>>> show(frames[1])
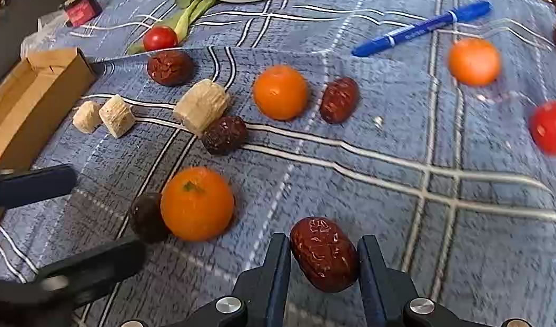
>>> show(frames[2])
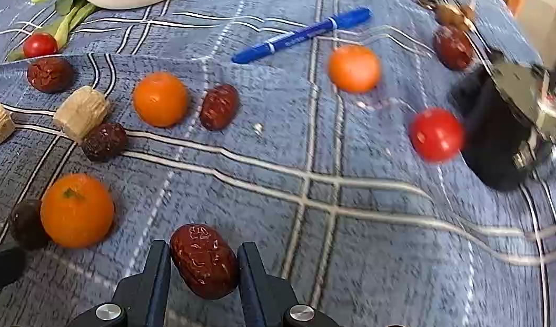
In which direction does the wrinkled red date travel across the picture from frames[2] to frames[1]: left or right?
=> right
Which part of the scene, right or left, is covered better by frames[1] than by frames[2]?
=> left
